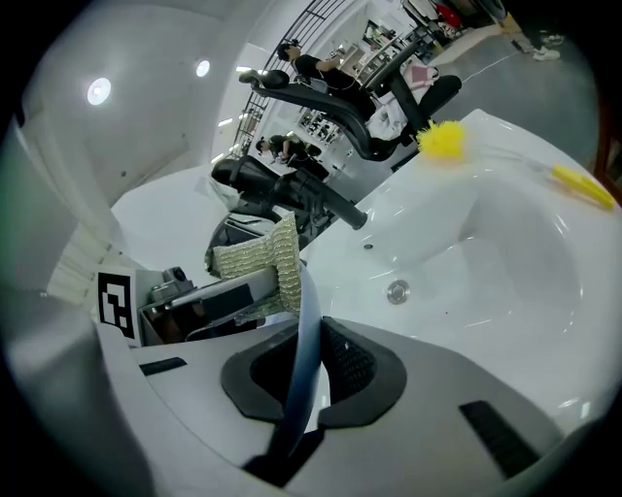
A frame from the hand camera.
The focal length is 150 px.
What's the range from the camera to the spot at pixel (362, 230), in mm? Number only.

319

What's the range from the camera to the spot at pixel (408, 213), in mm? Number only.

238

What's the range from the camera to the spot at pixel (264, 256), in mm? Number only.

146

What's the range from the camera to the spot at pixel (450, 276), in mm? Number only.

216

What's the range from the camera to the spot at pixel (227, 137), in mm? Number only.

4319

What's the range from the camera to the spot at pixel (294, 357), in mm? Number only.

80

